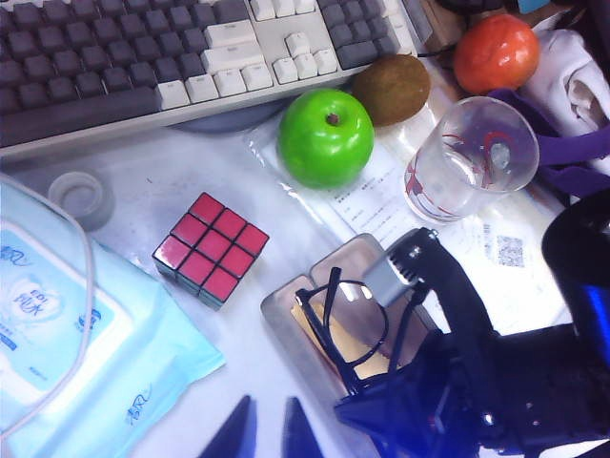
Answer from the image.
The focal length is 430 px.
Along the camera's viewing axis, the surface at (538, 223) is 43 centimetres out.
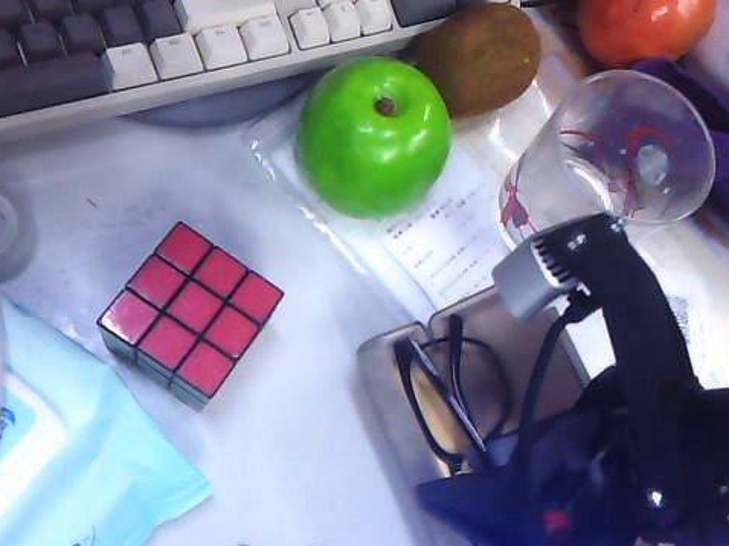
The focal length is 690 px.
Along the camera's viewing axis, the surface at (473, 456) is 33 centimetres out.
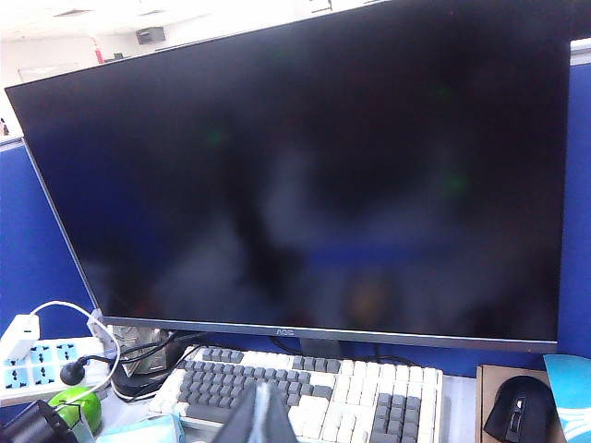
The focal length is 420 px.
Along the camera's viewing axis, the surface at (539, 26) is 32 centimetres out.
